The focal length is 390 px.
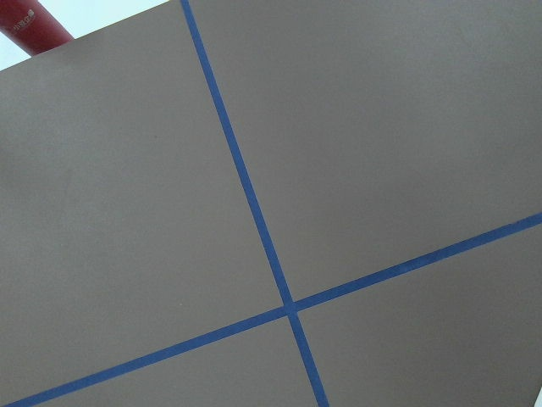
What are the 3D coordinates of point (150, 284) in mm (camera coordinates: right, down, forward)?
(-130, 84, 422)

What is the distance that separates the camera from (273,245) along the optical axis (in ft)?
1.357

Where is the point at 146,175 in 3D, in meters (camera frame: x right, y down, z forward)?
(-0.142, -0.035, 0.449)

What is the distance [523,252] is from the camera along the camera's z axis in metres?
0.380

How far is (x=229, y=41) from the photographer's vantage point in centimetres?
47.1

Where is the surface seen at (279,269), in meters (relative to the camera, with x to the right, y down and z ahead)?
(0.009, 0.066, 0.407)

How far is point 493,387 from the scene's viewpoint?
1.179ft

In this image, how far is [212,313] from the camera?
40.7cm

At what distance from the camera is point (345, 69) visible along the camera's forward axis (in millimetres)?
445

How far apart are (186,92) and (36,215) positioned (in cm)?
22.5

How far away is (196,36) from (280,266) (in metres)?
0.295

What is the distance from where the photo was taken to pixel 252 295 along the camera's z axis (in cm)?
40.5

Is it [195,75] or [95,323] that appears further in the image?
[195,75]

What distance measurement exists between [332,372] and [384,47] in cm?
35.3

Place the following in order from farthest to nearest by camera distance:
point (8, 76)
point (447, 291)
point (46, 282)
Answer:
1. point (8, 76)
2. point (46, 282)
3. point (447, 291)

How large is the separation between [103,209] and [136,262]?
7.5 centimetres

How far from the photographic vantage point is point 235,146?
443mm

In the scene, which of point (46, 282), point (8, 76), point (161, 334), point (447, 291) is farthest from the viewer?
point (8, 76)

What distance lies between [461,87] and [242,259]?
0.297 metres

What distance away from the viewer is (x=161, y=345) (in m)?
0.407

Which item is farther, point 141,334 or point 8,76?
point 8,76

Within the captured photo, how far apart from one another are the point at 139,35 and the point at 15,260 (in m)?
0.305
